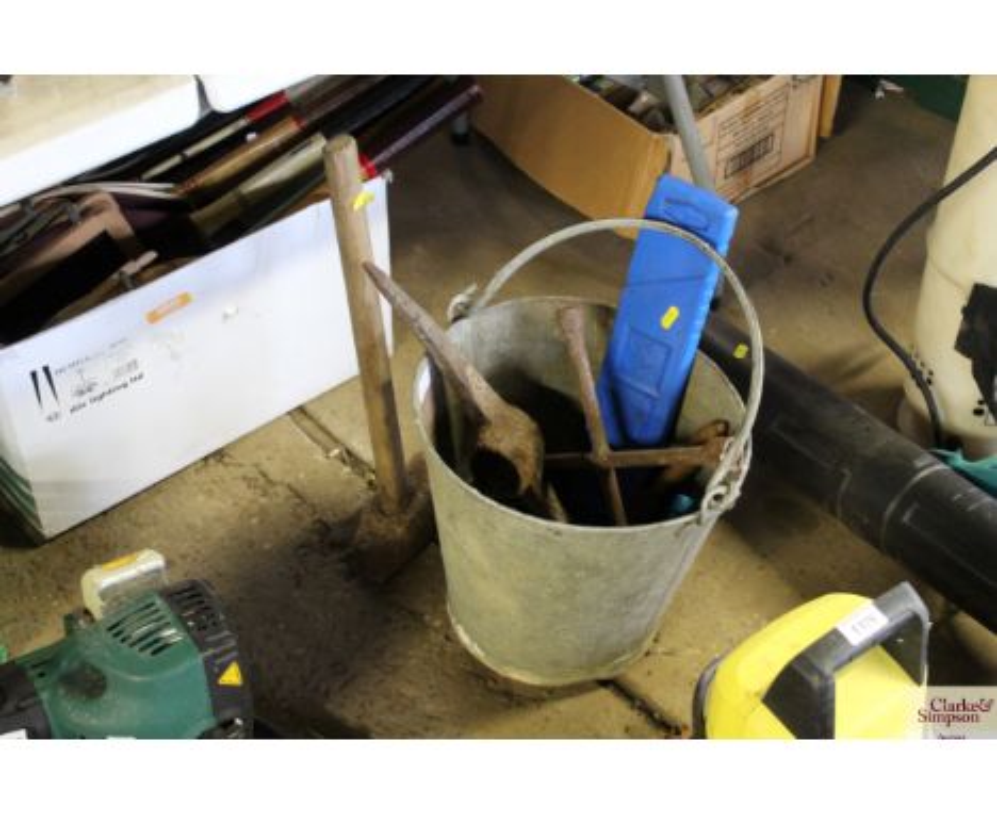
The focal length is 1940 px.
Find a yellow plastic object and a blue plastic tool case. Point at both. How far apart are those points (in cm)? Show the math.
Yellow plastic object: at (855, 682), depth ≈ 151.7 cm
Blue plastic tool case: at (661, 316), depth ≈ 176.8 cm
Difference across the image ≈ 32.6 cm
Depth difference = 176.8 - 151.7 = 25.1 cm
Straight-line distance = √(difference across the image² + depth difference²) = √(32.6² + 25.1²) = 41.1 cm
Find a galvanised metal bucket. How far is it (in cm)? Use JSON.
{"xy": [569, 565], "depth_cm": 168.1}
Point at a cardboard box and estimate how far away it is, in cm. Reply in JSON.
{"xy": [640, 154], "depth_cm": 227.9}
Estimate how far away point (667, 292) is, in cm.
176.3
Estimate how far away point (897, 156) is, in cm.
253.3
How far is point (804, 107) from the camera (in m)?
2.435
